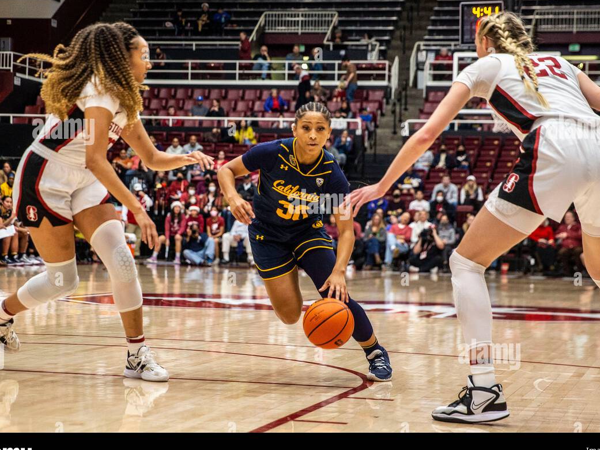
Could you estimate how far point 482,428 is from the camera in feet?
11.5

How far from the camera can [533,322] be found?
25.5 feet

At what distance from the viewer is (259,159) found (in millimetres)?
4952

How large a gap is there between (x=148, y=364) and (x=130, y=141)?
131cm

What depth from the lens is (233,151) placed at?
62.3ft

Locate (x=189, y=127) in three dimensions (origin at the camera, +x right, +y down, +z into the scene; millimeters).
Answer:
(-2709, -2398, 20385)

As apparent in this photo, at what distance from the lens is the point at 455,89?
3654 millimetres

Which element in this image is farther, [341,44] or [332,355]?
[341,44]

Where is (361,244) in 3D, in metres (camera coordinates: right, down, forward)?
(1.23, 0.38, 16.35)

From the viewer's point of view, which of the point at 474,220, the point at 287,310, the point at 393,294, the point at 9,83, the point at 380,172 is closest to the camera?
the point at 474,220

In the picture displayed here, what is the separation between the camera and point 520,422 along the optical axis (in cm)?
362

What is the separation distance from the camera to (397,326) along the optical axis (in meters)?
7.23

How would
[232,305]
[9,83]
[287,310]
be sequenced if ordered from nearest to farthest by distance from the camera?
[287,310] < [232,305] < [9,83]

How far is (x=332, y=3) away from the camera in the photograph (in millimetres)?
26492

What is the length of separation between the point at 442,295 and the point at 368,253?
5.65 m

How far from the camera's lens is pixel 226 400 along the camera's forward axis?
3982 millimetres

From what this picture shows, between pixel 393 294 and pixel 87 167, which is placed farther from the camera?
pixel 393 294

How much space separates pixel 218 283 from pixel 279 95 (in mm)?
10174

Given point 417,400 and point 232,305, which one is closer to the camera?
point 417,400

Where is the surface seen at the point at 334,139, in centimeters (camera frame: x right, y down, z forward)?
(80, -199, 1911)

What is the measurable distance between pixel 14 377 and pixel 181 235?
12.2m

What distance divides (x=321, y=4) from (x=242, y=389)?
23.7 m
